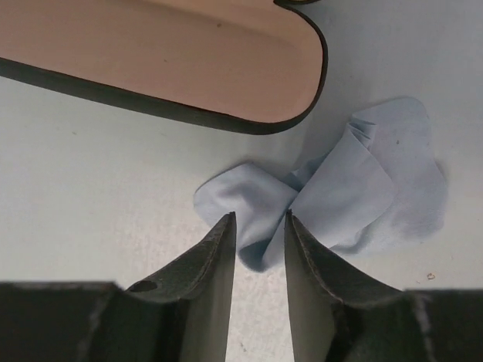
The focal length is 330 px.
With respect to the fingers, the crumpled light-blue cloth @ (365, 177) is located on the right.
